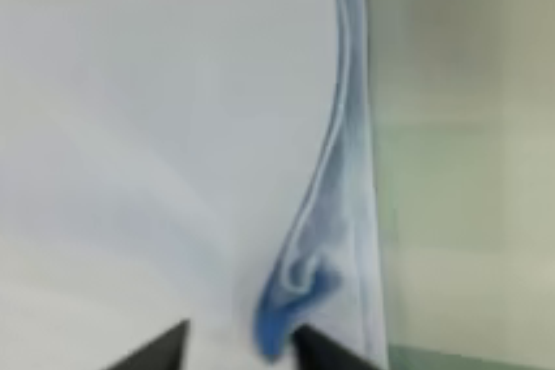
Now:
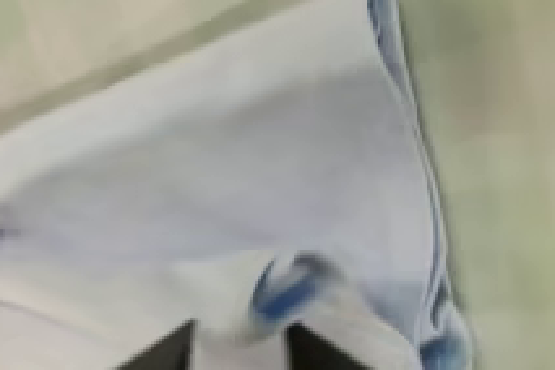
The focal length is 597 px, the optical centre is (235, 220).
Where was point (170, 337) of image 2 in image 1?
on the gripper
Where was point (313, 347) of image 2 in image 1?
on the gripper
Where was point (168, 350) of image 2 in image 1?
on the gripper
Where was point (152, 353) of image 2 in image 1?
on the gripper
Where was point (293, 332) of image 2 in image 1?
on the gripper
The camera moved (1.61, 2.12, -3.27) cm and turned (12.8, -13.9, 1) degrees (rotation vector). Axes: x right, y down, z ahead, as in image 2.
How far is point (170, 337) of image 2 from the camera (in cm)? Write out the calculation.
Same point in image 1: it moves with the camera, so can't triangulate
Estimated depth: about 17.6 cm
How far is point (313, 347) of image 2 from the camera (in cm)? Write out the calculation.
Same point in image 1: it moves with the camera, so can't triangulate
Estimated depth: about 16.7 cm
